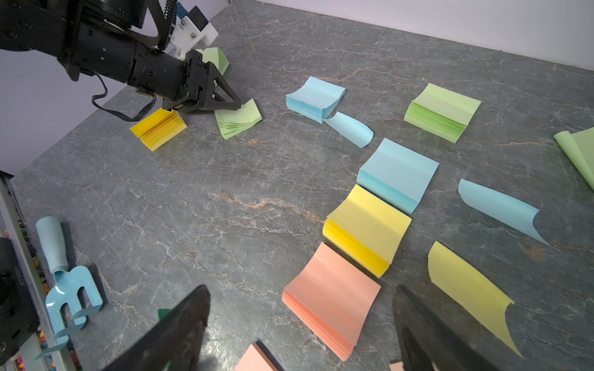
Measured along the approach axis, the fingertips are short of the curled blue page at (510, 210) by 13.7 centimetres.
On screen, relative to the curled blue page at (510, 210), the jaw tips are lower.
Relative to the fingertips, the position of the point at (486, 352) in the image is lower.
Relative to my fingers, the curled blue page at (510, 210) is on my right.
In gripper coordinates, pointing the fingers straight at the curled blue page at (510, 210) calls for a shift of 24.0 centimetres to the right and 4.7 centimetres down.
